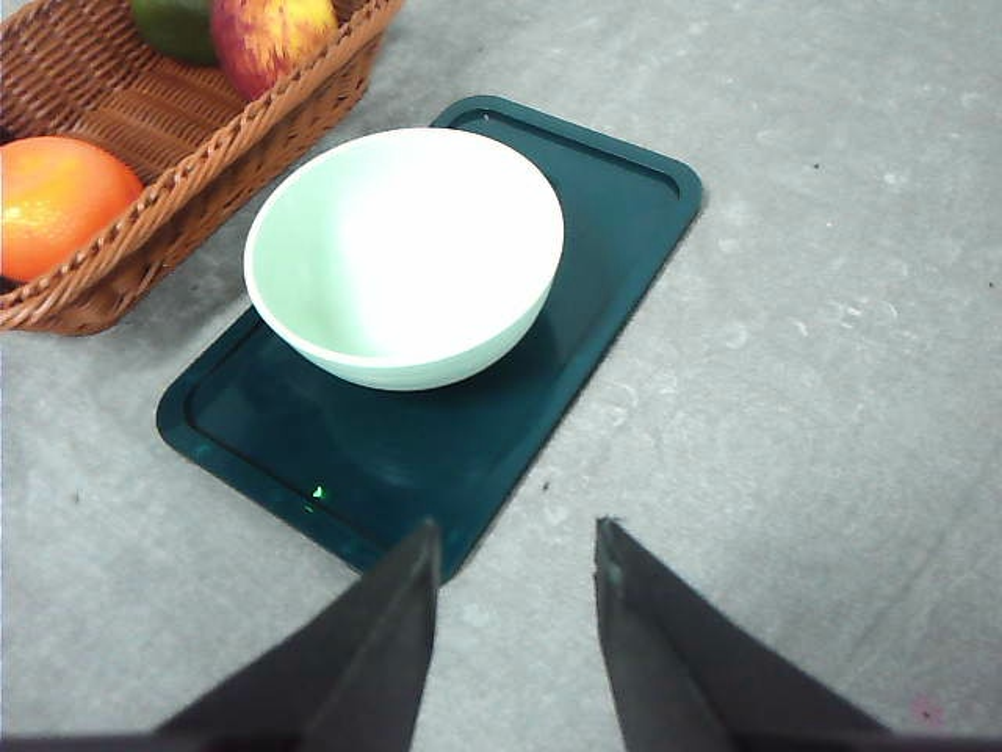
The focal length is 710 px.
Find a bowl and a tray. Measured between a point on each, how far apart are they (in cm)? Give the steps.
Bowl: at (401, 257), depth ~ 35.1 cm
Tray: at (353, 462), depth ~ 31.0 cm
Offset in the image plane ~ 9.8 cm
Depth offset = 35.1 - 31.0 = 4.1 cm
Distance = sqrt(offset in the image plane**2 + depth offset**2) = sqrt(9.8**2 + 4.1**2) = 10.6 cm
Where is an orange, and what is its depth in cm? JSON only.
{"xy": [64, 188], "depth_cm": 32.0}
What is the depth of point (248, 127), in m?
0.342
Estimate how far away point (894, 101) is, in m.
0.416
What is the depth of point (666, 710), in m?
0.082
